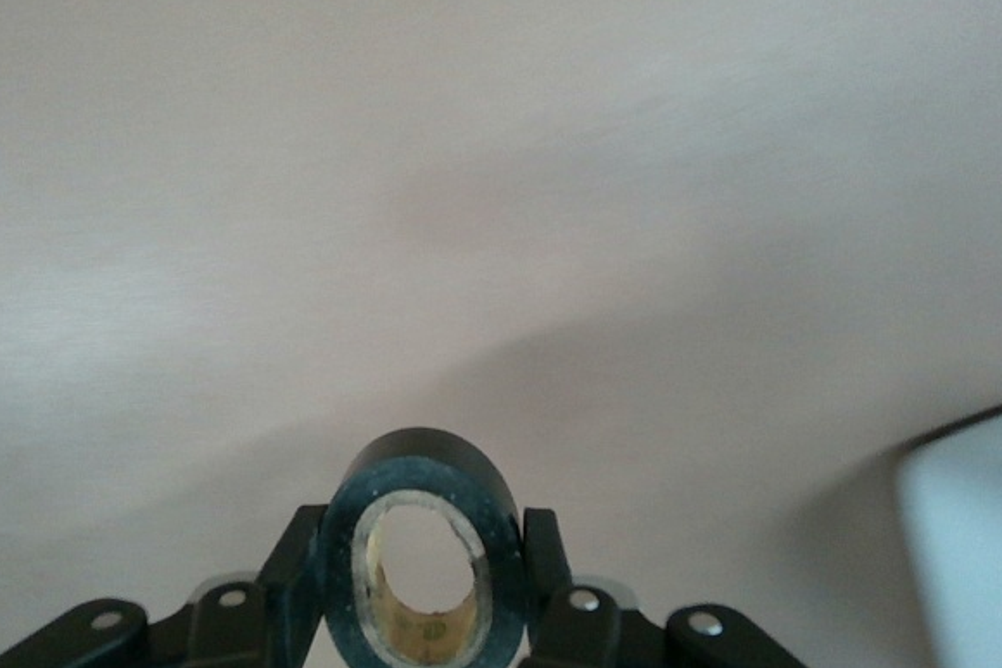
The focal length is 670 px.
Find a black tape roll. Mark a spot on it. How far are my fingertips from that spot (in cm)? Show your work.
Where the fingertips would meet: at (424, 572), depth: about 16.4 cm
Black tape roll: at (417, 656), depth: about 14.4 cm
Ahead = object depth - fingertip depth = 14.4 - 16.4 = -2.0 cm
Right of the fingertips: about 0.0 cm
Down from the fingertips: about 1.1 cm
Total distance = sqrt(ahead^2 + right^2 + down^2) = sqrt((-2.0)^2 + 0.0^2 + 1.1^2) = 2.3 cm
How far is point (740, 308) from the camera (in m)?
0.26
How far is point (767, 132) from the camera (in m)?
0.25
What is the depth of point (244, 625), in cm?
10.6
